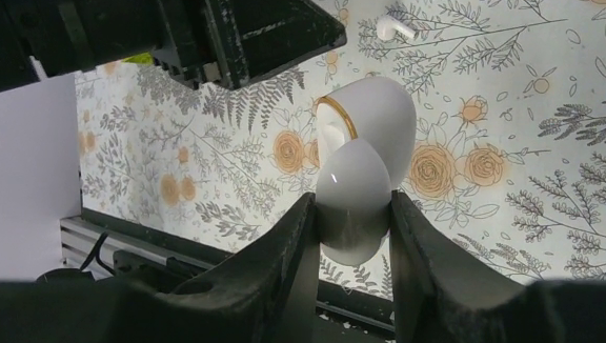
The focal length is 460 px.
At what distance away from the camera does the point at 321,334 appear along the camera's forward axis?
0.42m

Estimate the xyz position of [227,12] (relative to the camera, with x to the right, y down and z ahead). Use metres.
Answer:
(-0.035, -0.075, 0.215)

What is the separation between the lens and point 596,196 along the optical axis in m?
0.25

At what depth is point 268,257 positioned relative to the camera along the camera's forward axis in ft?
0.31

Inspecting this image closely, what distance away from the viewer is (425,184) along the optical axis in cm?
33.1

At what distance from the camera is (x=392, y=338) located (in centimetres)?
37.0

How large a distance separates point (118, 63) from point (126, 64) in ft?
0.08

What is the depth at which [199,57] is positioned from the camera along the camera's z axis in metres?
0.23

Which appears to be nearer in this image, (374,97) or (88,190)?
(374,97)

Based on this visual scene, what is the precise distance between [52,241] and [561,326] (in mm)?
925

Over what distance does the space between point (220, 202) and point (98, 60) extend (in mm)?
301

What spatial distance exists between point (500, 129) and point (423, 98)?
0.06 meters

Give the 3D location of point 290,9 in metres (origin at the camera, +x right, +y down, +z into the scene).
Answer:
(-0.006, -0.088, 0.245)

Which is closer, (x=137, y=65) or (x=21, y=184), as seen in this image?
(x=137, y=65)

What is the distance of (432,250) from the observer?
93mm

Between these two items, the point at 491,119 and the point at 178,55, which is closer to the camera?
the point at 178,55

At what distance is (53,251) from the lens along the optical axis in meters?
0.84

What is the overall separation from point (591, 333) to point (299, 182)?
394 millimetres

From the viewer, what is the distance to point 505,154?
28.6 cm

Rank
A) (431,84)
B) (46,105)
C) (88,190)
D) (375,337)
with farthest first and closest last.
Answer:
(46,105), (88,190), (375,337), (431,84)

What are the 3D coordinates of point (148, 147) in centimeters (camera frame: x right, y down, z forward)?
(-19.3, -3.1, 60.4)

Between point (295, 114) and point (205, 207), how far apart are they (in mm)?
180

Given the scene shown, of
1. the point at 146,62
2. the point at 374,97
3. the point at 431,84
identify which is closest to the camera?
the point at 374,97
